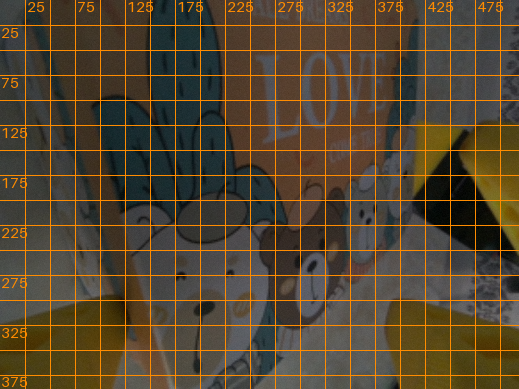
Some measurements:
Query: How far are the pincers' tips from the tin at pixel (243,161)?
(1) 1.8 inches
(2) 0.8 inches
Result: 1
